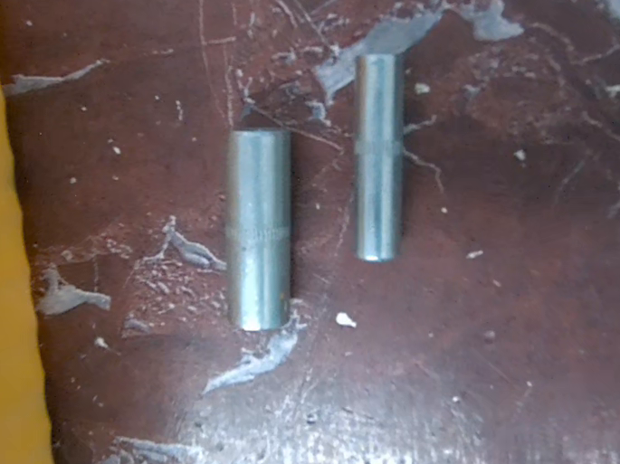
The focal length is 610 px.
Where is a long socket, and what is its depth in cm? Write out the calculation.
Location: (259, 153)
Edge pixels: (258, 129), (258, 329)
Size in pixels = 329 − 129 = 200 px
Actual size ≈ 4.8 cm
Depth = focal length × actual size / size in pixels = 610 × 4.8 / 200 = 14.6 cm
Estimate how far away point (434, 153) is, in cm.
15.5
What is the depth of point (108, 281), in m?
0.18
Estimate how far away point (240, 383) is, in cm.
17.8
